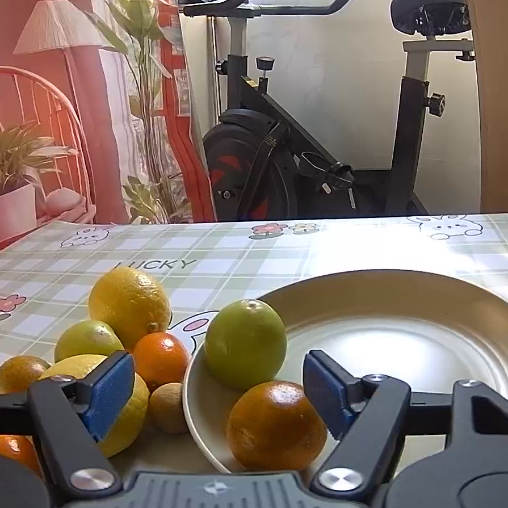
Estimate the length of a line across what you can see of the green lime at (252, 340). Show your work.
Real size ≈ 4.4 cm
Endpoints: (205, 358), (285, 329)
Size in pixels = √((285 - 205)² + (358 - 329)²) = 85 px
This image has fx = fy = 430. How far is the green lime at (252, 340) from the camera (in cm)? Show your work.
Distance = focal length · real size / size in pixels = 430 · 4.4 / 85 = 22.3 cm
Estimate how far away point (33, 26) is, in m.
0.686
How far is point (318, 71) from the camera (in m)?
1.266
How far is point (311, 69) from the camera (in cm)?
127.2
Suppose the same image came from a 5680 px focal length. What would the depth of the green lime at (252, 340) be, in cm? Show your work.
Distance = focal length · real size / size in pixels = 5680 · 4.4 / 85 = 294.0 cm
